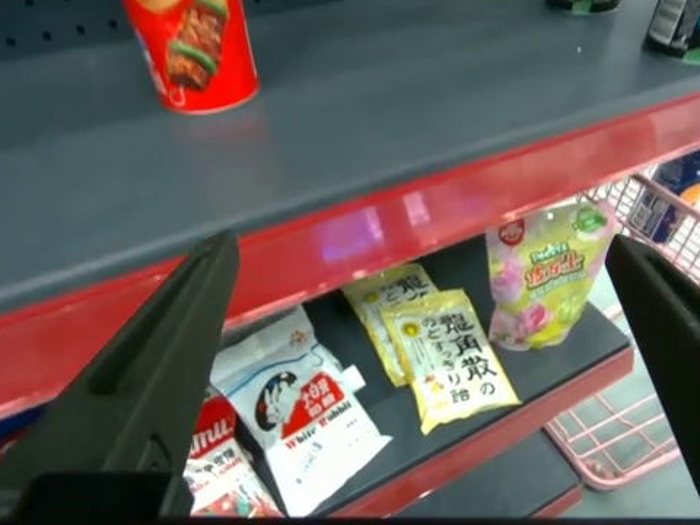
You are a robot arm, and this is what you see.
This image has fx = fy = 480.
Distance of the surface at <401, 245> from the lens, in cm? Around 25.6 cm.
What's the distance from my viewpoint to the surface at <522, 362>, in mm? Around 638 mm.
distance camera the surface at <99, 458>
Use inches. Around 2.7 in.
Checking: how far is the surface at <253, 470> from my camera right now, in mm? Around 539 mm.
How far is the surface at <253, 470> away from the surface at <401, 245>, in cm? Around 39.5 cm.
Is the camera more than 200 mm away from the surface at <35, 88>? Yep.
